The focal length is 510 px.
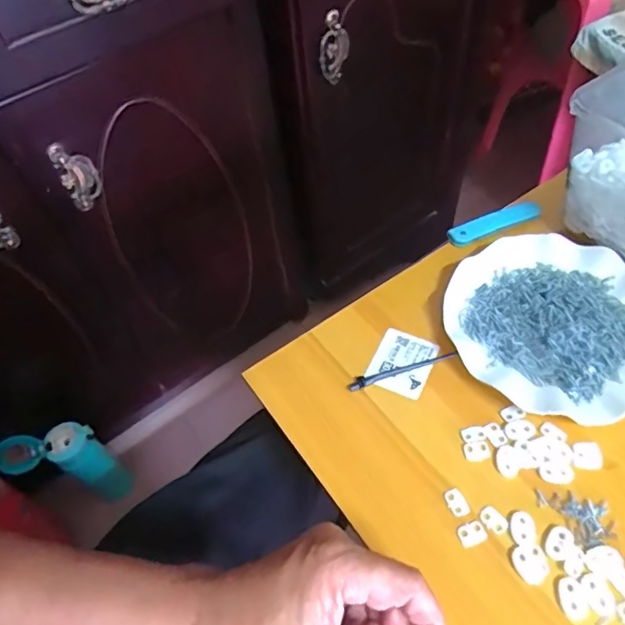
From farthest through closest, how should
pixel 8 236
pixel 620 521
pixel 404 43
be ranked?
1. pixel 404 43
2. pixel 8 236
3. pixel 620 521

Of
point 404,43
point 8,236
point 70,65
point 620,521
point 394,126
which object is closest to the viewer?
point 620,521

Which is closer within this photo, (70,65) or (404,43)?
(70,65)

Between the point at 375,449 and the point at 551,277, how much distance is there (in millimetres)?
230

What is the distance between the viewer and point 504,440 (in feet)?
1.304

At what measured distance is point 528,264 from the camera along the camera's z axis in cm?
48.5

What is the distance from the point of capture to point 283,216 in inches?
36.86

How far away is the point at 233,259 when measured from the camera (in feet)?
2.782

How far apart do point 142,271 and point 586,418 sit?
0.615m

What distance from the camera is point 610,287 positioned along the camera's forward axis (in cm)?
46.4

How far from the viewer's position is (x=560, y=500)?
368 millimetres

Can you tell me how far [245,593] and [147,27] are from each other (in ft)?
1.749

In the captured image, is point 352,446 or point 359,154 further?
point 359,154

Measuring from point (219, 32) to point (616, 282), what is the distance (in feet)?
1.685

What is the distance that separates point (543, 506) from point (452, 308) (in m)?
0.171

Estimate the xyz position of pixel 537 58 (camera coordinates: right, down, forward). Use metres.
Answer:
(0.484, -0.548, 1.108)

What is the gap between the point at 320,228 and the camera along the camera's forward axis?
37.82 inches

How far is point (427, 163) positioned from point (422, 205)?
0.293 feet

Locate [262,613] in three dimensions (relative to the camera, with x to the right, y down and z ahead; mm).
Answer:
(-26, 158, 270)

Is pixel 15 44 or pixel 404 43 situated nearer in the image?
pixel 15 44

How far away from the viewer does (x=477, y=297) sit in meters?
0.466

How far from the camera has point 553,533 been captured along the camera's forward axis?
1.165ft

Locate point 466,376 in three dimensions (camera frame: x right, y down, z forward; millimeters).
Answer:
(130, 55, 437)
